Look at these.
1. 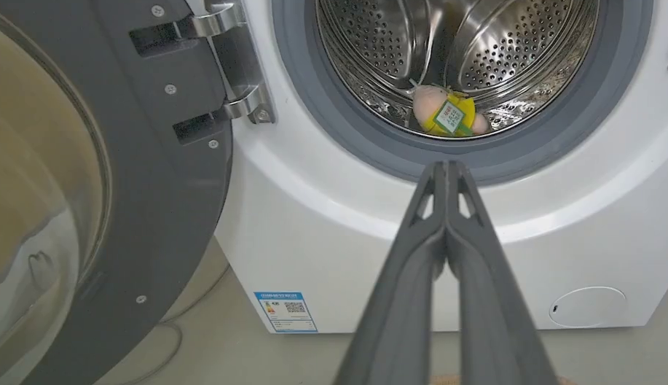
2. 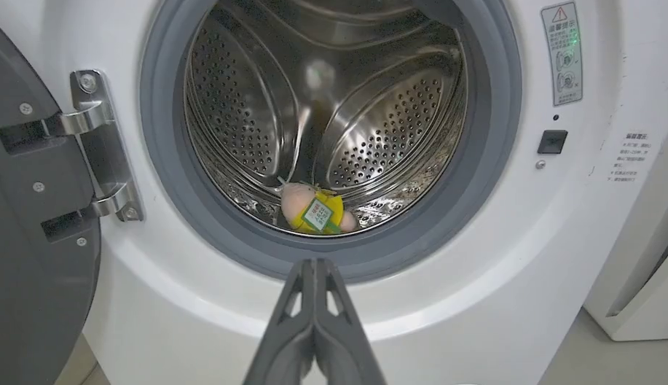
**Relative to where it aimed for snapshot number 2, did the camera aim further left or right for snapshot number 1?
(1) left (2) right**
1

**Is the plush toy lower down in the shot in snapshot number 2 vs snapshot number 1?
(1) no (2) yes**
2

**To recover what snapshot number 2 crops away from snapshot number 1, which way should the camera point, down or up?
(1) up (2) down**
2

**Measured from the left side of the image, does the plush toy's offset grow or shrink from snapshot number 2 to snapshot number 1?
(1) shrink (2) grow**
2

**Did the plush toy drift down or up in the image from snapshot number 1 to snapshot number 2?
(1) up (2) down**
2

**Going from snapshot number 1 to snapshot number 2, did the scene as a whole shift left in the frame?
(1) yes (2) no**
1

